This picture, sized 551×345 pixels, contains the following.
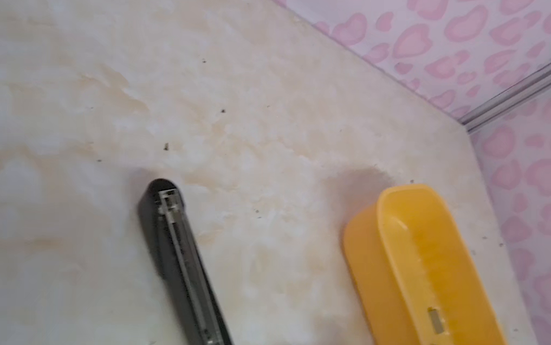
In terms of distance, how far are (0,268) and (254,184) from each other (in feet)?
0.686

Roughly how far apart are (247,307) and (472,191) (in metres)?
0.571

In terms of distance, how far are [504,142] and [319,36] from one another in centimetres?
51.0

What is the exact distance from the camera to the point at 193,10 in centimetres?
42.2

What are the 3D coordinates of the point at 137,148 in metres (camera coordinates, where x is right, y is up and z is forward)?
(-0.113, 0.017, 0.306)

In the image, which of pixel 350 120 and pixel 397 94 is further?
pixel 397 94

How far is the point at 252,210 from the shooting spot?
0.351 meters

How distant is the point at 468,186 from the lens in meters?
0.697

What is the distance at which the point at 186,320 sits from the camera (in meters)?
0.253

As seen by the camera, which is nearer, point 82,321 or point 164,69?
point 82,321

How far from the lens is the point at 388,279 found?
34.4 centimetres

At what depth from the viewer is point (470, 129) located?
844 mm

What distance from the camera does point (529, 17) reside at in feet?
2.097

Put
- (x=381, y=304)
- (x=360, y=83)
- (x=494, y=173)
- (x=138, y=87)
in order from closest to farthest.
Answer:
(x=138, y=87) → (x=381, y=304) → (x=360, y=83) → (x=494, y=173)

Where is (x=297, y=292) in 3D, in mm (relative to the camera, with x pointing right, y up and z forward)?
(21, -108, 341)

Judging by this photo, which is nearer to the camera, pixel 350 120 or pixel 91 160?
pixel 91 160

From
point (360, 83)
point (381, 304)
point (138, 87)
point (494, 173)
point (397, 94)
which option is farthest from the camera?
point (494, 173)

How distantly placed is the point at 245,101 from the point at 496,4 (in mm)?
489

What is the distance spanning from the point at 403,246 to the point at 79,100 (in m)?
0.396

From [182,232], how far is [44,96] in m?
0.138

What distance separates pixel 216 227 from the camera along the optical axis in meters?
0.320

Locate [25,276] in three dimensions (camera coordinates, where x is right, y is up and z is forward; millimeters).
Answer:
(-151, -60, 224)

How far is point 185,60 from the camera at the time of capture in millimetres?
381
